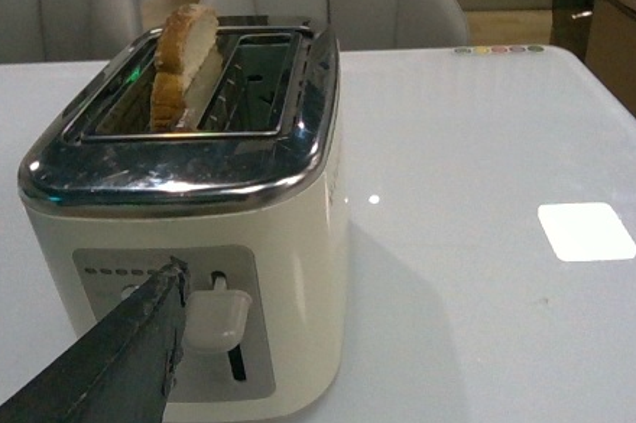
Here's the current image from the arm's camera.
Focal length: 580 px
Measured sideways from the fingers, the position of the bread seen at column 184, row 59 is 4 in left.
The separation between the fingertips and the toaster seen at column 192, row 233 measures 7 in.
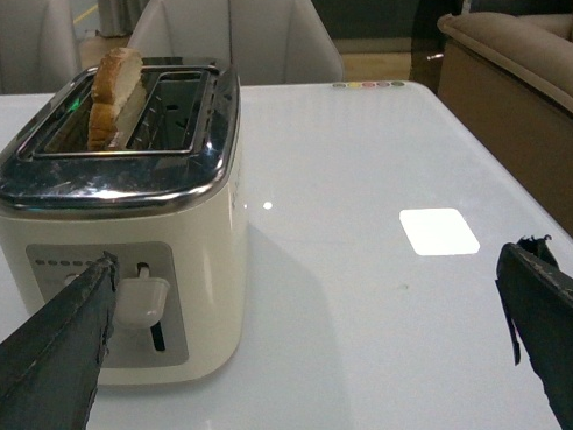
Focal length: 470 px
Measured sideways from the fingers, the position of the toaster seen at column 121, row 219 is 3 in left.
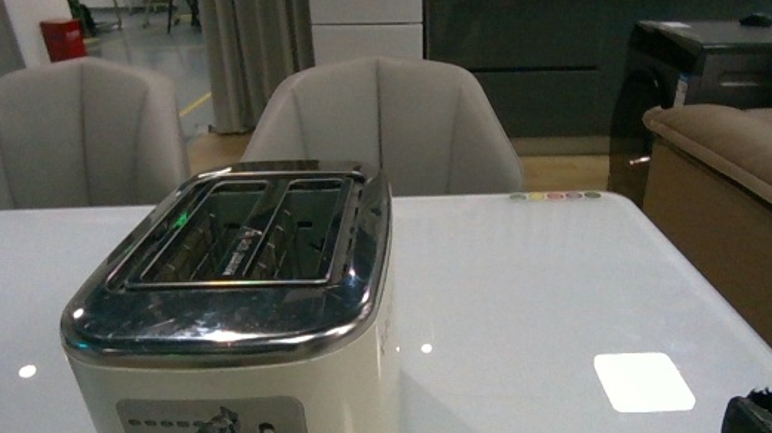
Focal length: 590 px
Measured sideways from the fingers, the position of the toaster seen at column 243, row 368 is 3 in left.
